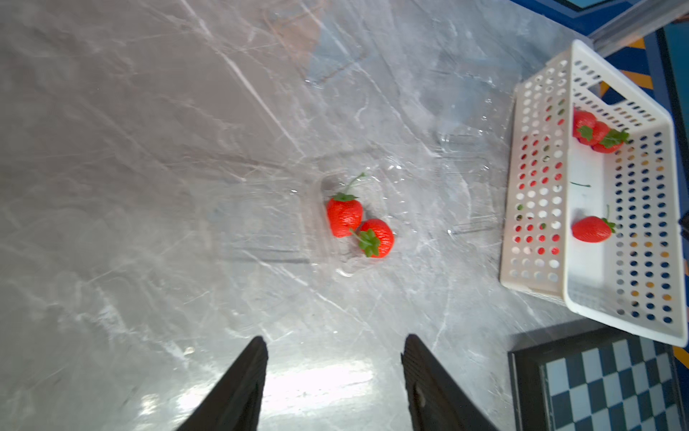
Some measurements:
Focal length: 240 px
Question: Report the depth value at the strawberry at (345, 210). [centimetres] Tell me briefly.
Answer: 24.3cm, roughly.

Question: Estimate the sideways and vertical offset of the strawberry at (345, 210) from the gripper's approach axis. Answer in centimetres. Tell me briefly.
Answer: It's 0.7cm to the right and 2.0cm down.

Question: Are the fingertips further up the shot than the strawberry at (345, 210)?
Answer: No.

